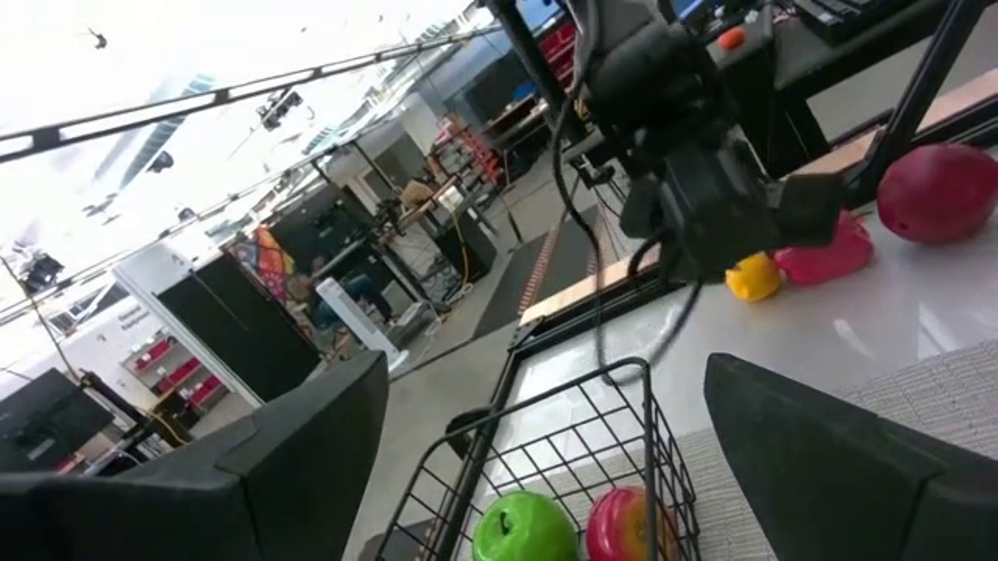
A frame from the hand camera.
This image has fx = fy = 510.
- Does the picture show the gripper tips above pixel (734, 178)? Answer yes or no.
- no
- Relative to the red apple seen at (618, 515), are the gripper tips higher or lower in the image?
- higher
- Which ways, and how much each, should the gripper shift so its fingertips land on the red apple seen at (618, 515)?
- right by 67 mm, then down by 209 mm, then forward by 173 mm
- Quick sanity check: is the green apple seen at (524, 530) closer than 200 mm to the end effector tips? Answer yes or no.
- no
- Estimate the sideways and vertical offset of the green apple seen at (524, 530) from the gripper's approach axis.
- right by 5 mm, then down by 244 mm
